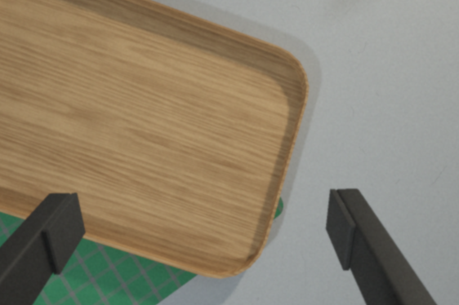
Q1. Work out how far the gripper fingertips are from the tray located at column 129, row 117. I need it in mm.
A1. About 168 mm.

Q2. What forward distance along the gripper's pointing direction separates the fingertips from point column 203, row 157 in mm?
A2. 141 mm.

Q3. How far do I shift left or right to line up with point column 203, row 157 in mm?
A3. Something like 11 mm to the left.

